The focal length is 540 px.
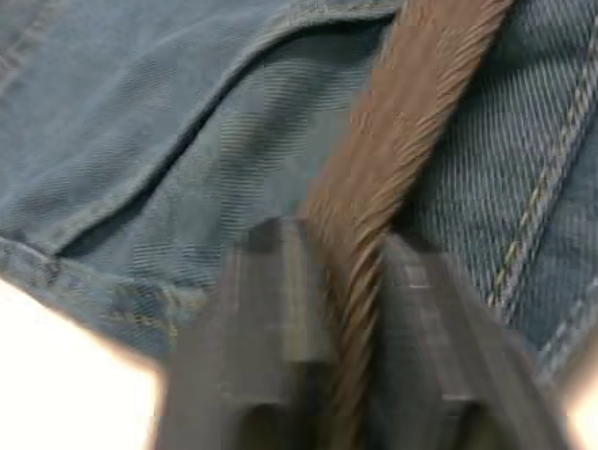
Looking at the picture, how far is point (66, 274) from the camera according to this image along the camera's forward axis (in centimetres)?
15.3

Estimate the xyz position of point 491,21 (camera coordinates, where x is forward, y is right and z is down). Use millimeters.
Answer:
(98, 36, -38)

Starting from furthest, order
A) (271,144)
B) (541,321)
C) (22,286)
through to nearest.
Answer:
(22,286), (271,144), (541,321)

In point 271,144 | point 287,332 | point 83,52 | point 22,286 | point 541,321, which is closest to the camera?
point 287,332

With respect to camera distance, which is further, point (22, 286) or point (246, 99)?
point (22, 286)

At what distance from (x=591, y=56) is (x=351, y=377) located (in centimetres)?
7.7

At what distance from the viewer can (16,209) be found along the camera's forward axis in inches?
7.05

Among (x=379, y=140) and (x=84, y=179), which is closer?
(x=379, y=140)

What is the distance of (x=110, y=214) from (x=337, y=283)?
0.095 m

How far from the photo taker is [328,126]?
0.128m

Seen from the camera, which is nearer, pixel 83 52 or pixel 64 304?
pixel 64 304

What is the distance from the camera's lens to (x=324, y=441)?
0.215ft

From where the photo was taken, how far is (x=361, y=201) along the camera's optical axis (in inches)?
3.47

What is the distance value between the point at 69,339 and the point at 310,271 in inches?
4.49

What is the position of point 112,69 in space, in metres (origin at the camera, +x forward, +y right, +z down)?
(0.207, -0.072, -0.060)

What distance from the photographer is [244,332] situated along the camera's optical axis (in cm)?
6.3

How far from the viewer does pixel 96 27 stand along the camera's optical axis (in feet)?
0.764

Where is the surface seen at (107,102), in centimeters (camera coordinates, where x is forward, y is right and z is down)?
(18.8, -6.7, -4.3)

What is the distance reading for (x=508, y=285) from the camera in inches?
3.53

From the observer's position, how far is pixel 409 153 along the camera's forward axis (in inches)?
3.59

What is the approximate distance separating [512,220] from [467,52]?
0.103 ft

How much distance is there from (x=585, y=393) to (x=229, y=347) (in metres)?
0.073
